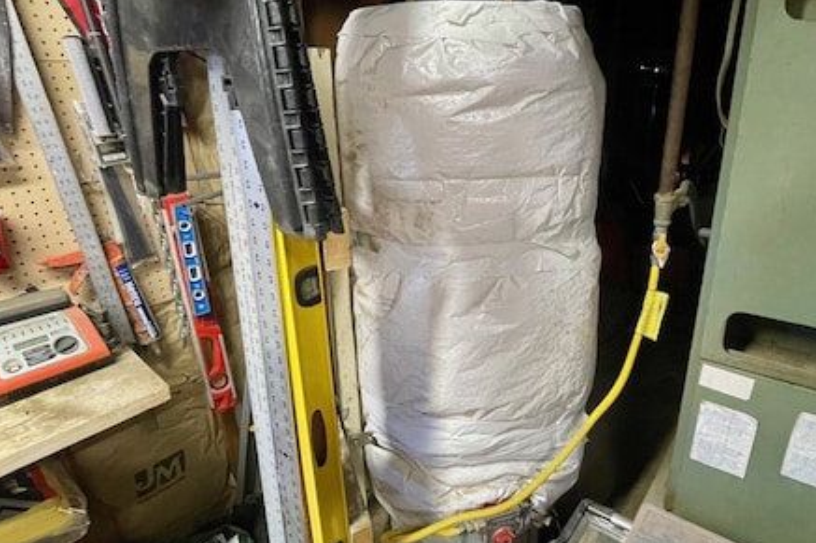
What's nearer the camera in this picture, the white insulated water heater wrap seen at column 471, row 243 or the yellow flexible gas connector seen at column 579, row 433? the white insulated water heater wrap
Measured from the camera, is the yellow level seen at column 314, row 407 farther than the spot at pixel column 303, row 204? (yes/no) yes
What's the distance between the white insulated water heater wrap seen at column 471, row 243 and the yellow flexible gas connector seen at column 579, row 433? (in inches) 20.8 in
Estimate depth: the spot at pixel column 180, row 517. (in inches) 65.1 in
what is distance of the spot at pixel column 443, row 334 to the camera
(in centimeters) 116.4 cm
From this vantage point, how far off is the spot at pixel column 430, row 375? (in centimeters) 119.2 cm
